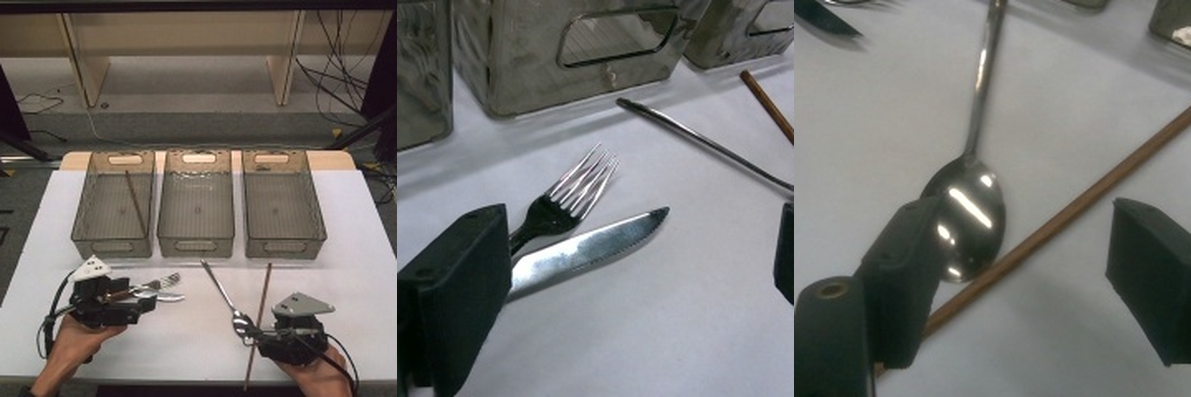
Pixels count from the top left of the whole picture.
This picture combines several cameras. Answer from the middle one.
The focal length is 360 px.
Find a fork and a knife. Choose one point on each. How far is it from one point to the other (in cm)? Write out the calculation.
Fork: pixel (569, 194), depth ~ 18.9 cm
Knife: pixel (596, 244), depth ~ 17.3 cm
Gap across the image ~ 2.8 cm
Depth gap = 18.9 - 17.3 = 1.6 cm
Straight-line distance = sqrt(gap across the image**2 + depth gap**2) = sqrt(2.8**2 + 1.6**2) = 3.2 cm
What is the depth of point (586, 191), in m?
0.194
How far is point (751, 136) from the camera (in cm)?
27.2
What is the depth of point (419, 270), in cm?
6.6
